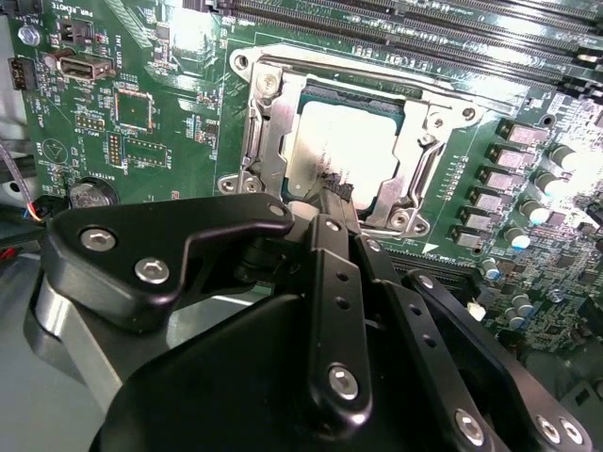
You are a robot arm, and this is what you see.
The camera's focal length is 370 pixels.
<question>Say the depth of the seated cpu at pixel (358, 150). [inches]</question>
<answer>6.1 inches from the camera.</answer>
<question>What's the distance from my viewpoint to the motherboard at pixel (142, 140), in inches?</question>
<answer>It's 6.7 inches away.</answer>
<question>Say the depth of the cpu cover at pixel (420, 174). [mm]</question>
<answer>About 161 millimeters.</answer>
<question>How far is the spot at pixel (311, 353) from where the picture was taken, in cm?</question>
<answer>6.7 centimeters.</answer>
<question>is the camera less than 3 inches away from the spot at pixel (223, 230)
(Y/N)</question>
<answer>N</answer>
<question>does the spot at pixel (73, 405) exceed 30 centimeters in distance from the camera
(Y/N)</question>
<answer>N</answer>
